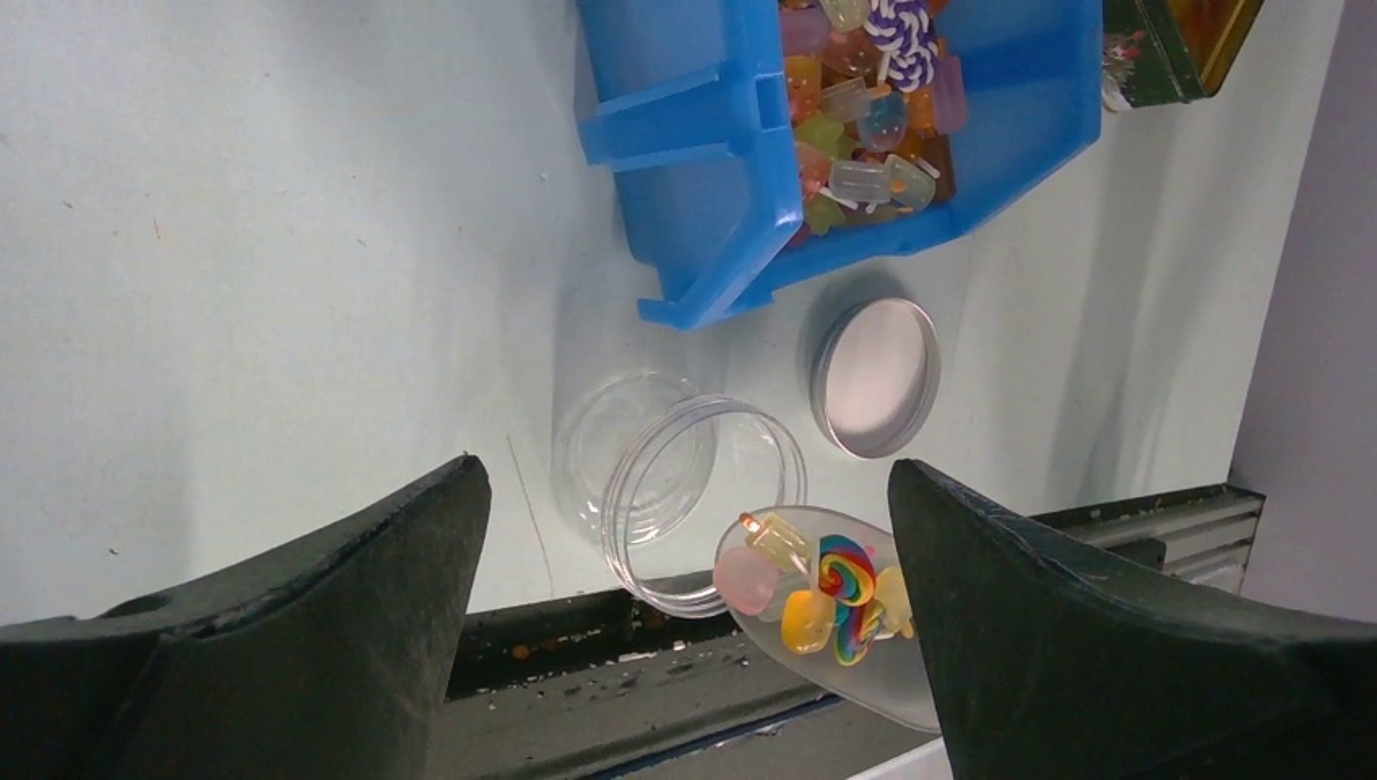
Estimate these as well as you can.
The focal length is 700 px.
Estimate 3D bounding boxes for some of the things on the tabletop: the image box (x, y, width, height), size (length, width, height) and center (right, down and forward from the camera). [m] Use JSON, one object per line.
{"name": "clear plastic jar", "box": [552, 372, 255, 247], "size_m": [0.109, 0.100, 0.050], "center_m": [0.008, 0.043, 0.296]}

